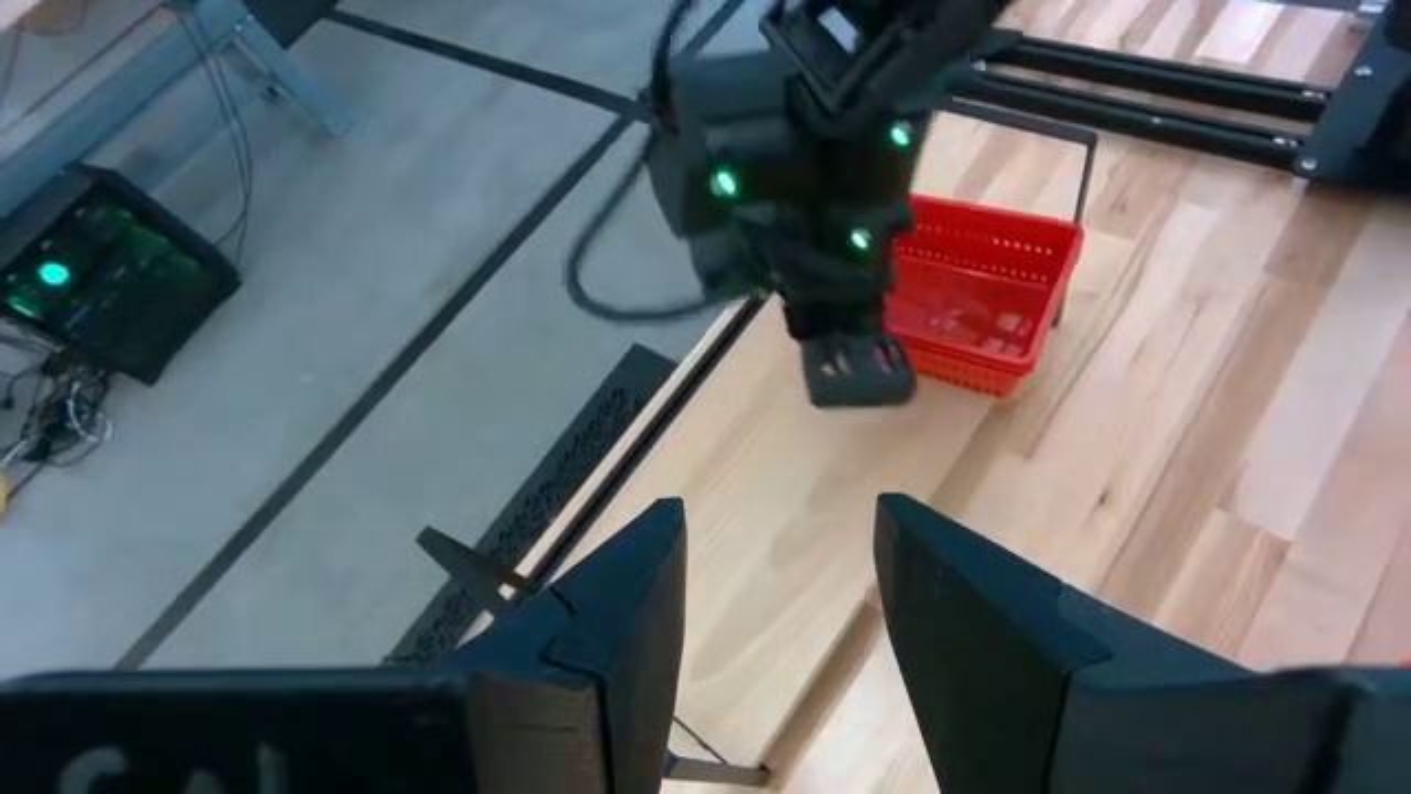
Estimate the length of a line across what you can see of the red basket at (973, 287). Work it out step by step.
True size ≈ 12.7 cm
Opposite edges: (949, 383), (998, 209)
Size in the image = √((998 - 949)² + (383 - 209)²) = 181 px
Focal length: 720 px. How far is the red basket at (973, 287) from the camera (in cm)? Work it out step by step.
Distance = focal length · true size / size in the image = 720 · 12.7 / 181 = 50.5 cm
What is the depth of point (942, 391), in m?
0.512
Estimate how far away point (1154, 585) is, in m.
0.453
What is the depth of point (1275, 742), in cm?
3.9
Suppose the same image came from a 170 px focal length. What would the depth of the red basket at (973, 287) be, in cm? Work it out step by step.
Distance = focal length · true size / size in the image = 170 · 12.7 / 181 = 11.9 cm
